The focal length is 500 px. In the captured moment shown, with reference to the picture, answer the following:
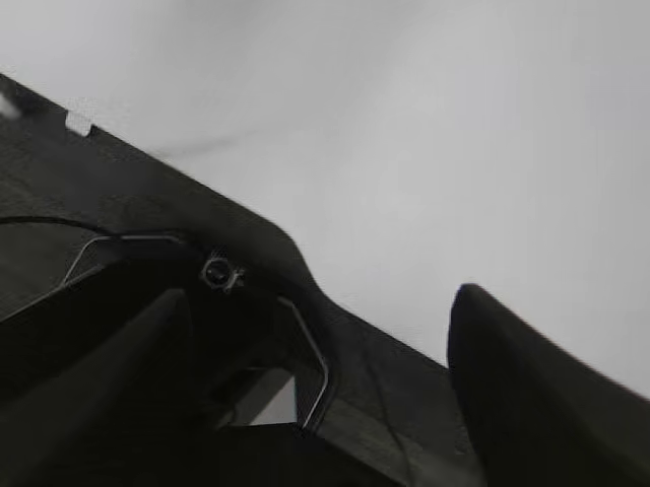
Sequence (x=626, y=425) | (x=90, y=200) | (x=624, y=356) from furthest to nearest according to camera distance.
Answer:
(x=90, y=200)
(x=624, y=356)
(x=626, y=425)

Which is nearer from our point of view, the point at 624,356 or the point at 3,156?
the point at 624,356

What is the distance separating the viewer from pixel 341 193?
31.4 cm

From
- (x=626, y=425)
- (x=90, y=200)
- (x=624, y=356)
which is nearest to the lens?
(x=626, y=425)

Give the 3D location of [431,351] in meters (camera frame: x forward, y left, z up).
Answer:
(0.291, -0.061, -0.074)

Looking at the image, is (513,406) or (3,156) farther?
(3,156)

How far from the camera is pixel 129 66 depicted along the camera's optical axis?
0.353 meters

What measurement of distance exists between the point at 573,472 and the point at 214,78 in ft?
1.056

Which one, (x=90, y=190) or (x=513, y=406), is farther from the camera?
(x=90, y=190)

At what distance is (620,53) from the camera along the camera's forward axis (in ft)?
0.954

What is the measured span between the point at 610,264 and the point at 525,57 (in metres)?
0.130

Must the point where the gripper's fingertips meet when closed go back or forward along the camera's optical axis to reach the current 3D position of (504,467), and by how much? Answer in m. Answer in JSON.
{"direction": "back", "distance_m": 0.029}

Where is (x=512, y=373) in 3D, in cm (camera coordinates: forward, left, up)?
(8.7, -3.2, -2.6)

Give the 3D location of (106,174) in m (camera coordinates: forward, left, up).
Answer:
(1.081, 0.477, 0.110)

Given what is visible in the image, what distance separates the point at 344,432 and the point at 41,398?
106.3 centimetres

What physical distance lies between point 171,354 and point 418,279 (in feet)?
0.700

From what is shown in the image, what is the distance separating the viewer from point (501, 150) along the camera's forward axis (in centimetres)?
29.8

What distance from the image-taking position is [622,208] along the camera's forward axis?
0.284 meters

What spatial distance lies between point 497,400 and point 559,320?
0.701 feet

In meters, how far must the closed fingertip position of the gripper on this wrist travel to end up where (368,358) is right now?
0.970

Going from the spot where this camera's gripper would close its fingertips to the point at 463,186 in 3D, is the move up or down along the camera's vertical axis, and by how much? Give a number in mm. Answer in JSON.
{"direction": "up", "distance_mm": 49}

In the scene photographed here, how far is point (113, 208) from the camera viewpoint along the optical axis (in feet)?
3.514

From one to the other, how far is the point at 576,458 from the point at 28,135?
1287 millimetres

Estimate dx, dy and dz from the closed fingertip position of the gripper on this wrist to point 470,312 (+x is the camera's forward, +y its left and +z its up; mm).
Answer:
(-16, -31, 7)

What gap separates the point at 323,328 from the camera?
1078 millimetres

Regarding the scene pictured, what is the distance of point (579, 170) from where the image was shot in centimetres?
28.9

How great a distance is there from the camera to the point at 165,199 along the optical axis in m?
1.051
